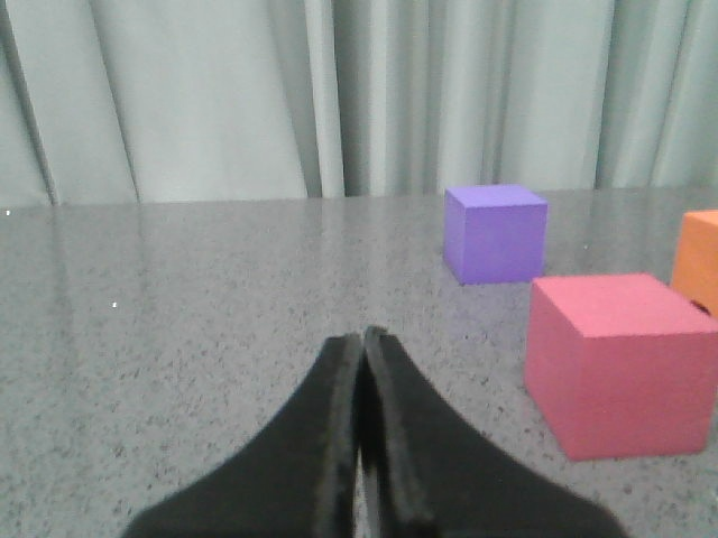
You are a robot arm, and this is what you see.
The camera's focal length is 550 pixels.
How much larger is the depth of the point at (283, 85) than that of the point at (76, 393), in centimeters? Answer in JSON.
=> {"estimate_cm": 32.5}
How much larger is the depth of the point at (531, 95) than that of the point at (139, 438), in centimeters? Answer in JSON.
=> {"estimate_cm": 39.2}
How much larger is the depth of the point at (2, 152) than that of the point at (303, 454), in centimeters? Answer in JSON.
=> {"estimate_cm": 53.1}
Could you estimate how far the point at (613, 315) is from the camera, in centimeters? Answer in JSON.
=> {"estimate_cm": 23.3}
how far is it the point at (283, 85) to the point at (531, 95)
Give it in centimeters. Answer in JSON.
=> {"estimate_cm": 28.6}
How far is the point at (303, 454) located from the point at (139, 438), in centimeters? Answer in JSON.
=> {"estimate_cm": 21.1}
